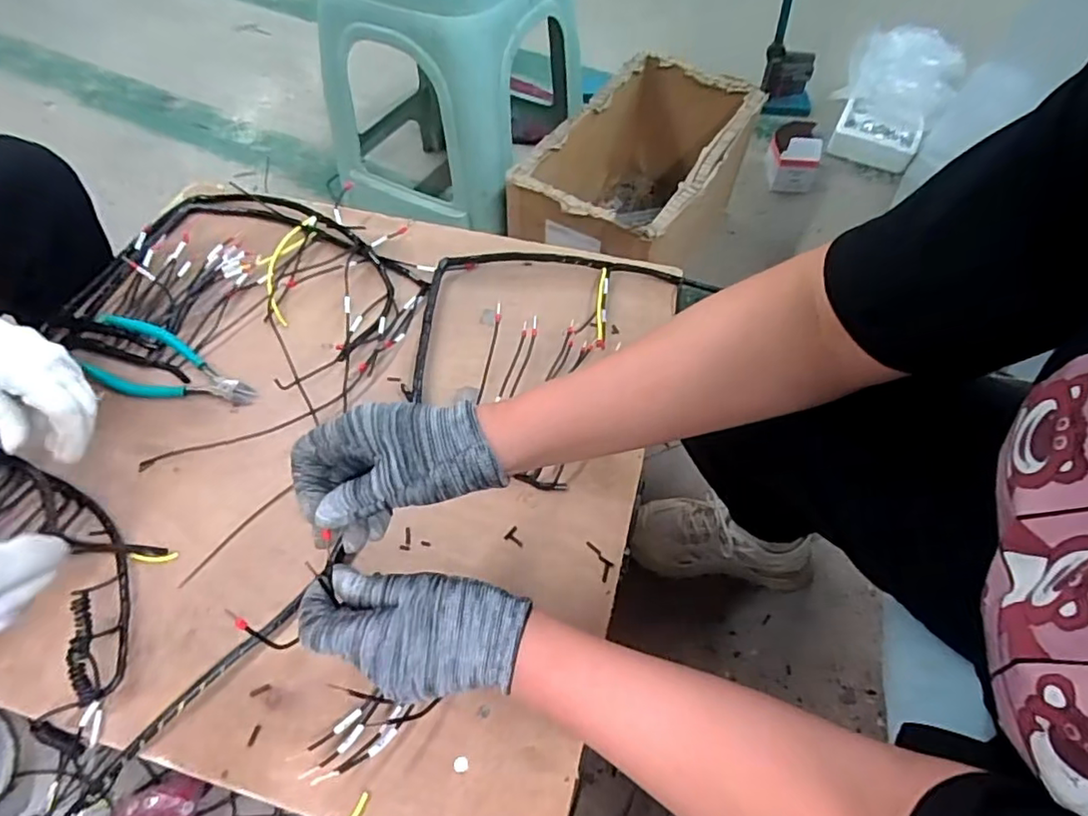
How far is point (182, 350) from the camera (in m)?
0.60
